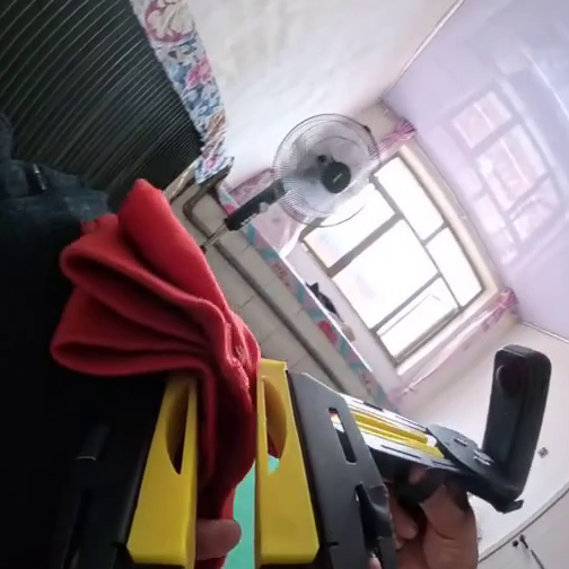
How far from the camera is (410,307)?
4016mm

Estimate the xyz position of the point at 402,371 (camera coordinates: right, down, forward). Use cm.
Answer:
(160.5, 108.3, 402.0)

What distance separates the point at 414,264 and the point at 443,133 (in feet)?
5.505

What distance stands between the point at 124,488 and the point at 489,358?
481.4 centimetres

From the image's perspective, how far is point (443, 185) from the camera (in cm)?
397.1

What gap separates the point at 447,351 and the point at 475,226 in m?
1.698

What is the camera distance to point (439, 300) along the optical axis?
13.327 ft

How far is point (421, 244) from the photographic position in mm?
3979

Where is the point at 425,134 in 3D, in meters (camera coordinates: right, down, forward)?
(1.797, -1.953, 3.760)

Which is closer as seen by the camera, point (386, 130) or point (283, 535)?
point (283, 535)

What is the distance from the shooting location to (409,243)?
396.4 centimetres

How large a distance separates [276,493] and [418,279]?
4.299m

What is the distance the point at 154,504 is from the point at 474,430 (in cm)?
410.8

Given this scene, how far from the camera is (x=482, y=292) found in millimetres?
4097

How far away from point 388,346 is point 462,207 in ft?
6.942

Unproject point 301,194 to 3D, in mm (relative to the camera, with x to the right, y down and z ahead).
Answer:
(77, -372, 1322)

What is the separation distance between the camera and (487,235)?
151.90 inches

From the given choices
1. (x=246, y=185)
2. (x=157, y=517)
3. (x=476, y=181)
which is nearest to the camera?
(x=157, y=517)

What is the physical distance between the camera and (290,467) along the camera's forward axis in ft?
0.241

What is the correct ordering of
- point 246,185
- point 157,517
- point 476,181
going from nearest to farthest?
point 157,517, point 246,185, point 476,181

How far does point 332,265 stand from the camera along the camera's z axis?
384.6 cm

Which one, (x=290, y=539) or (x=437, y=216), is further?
(x=437, y=216)

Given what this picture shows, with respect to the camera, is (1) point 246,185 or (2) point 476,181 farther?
(2) point 476,181
